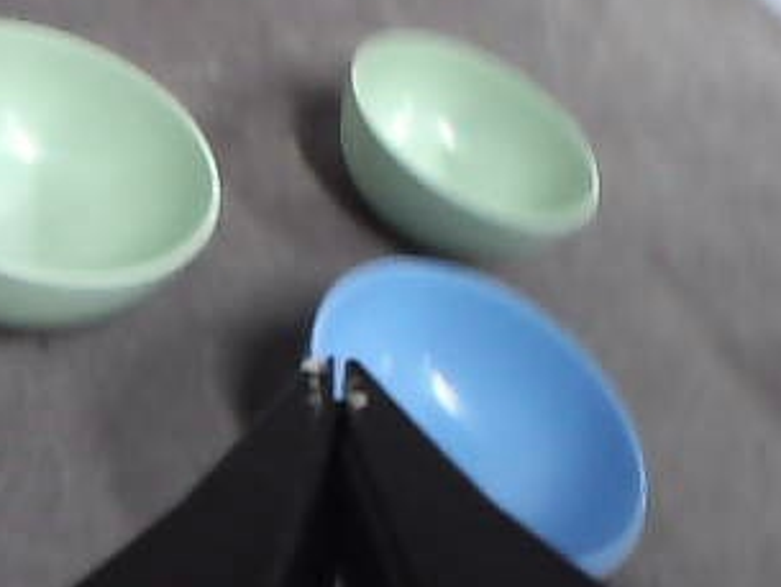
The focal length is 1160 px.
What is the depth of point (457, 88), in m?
0.631
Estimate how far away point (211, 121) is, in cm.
57.4
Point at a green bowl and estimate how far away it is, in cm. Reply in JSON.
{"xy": [26, 178], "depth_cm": 46.9}
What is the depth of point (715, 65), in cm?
93.0
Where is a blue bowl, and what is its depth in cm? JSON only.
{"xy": [505, 393], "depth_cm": 47.5}
